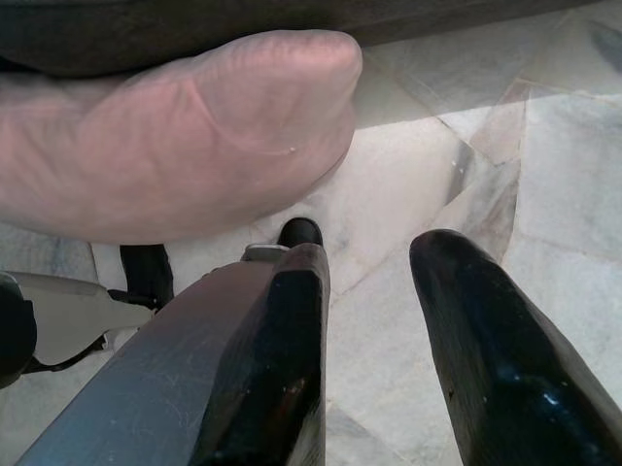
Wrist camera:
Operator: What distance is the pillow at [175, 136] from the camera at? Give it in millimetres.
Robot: 338 millimetres
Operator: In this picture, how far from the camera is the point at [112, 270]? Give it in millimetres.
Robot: 653 millimetres
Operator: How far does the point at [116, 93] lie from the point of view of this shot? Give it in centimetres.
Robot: 30.9 centimetres
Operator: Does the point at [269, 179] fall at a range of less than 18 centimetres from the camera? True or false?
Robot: False
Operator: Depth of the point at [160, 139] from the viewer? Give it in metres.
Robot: 0.337 metres
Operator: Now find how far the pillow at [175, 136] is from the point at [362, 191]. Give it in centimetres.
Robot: 35.9 centimetres
